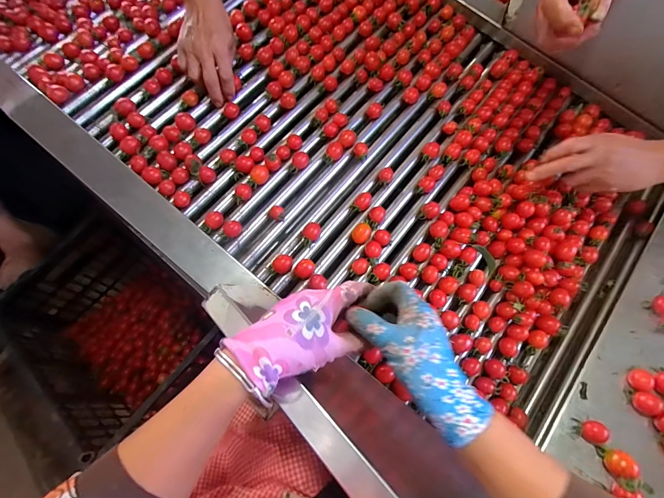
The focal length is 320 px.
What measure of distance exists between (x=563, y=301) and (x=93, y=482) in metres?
0.596

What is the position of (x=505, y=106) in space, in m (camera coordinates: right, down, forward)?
(0.324, -0.265, 0.595)

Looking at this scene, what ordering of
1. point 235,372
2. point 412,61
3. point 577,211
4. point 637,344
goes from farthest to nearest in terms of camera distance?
point 412,61 → point 577,211 → point 637,344 → point 235,372

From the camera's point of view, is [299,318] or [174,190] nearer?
[299,318]

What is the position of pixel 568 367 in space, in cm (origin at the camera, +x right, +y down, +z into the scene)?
(37.5, 18.9, 50.7)

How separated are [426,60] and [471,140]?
0.187m

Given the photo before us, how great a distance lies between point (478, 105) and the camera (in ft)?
1.962

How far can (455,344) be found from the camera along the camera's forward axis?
47.6cm

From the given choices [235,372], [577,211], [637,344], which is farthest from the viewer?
[577,211]

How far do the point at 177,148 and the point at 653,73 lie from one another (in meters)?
0.811

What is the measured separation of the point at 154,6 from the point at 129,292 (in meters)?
0.680

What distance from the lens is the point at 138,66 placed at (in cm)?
54.5

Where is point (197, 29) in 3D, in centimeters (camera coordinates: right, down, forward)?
(-20.6, -33.3, 48.7)

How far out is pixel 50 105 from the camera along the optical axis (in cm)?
43.9

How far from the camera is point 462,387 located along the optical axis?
0.887ft

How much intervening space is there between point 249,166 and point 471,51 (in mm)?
519

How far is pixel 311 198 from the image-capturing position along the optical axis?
541 mm

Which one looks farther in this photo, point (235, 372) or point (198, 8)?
point (198, 8)

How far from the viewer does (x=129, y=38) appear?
1.844 ft

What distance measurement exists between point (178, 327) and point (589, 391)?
0.864m

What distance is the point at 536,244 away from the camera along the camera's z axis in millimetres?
513

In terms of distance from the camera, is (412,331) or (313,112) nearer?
(412,331)

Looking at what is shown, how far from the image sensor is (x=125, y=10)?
0.582 m
